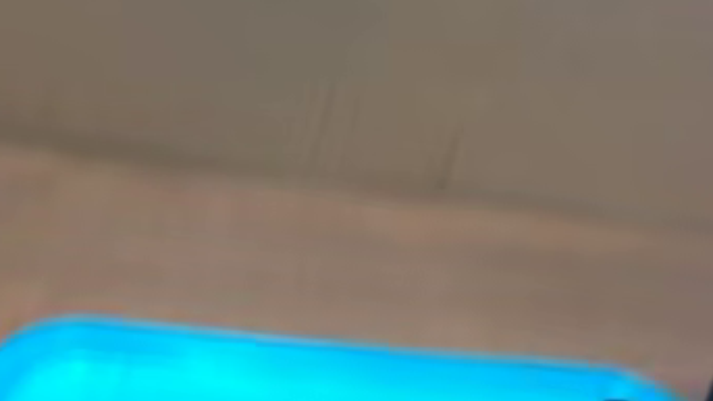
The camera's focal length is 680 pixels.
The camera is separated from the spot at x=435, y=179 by 69.4 cm.
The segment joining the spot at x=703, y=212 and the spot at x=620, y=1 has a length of 29.1 cm.
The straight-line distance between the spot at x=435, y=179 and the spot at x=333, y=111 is 13.5 cm.
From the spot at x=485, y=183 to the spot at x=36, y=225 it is 44.0 cm.
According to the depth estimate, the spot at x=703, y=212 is 80.8 cm from the camera.
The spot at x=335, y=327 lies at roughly 44.9 cm from the camera.
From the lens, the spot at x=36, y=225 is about 45.7 cm away.
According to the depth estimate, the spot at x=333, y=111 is 62.6 cm from the camera.
